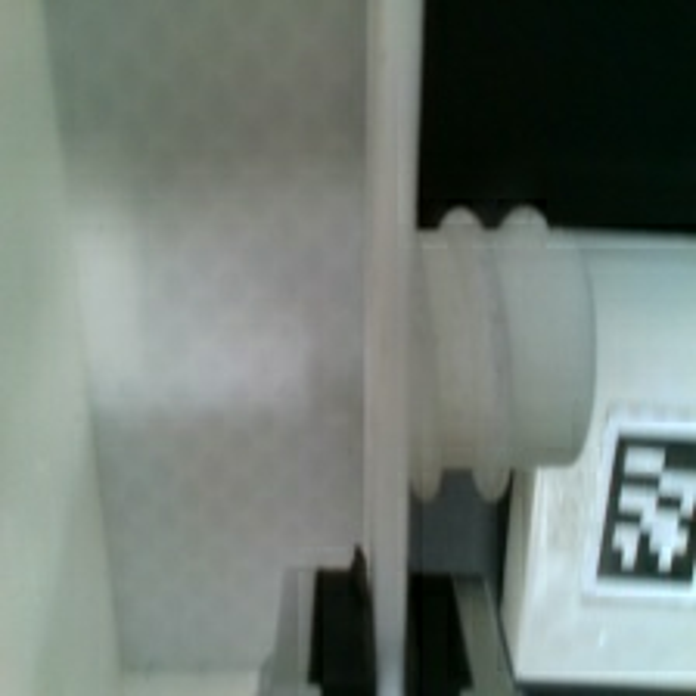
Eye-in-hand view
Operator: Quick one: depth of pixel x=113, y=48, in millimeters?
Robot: ~99 millimeters
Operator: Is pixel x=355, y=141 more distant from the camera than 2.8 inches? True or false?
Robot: true
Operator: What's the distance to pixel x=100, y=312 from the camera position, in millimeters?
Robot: ~109 millimeters
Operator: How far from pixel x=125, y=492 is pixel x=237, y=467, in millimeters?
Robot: ~27 millimeters
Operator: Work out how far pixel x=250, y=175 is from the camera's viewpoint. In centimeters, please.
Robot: ~10.4 centimeters
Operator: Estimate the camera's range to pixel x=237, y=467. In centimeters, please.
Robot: ~11.6 centimeters
